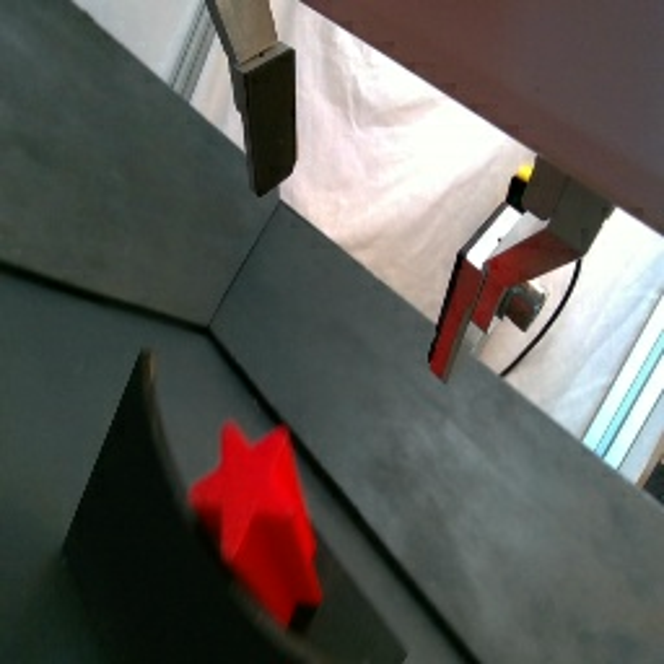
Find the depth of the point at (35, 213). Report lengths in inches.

12.6

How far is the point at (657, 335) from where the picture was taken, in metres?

0.413

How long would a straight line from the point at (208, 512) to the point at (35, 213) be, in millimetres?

294

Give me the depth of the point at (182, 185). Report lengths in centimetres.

45.5

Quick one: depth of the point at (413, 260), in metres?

0.583

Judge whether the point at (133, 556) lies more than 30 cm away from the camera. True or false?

false

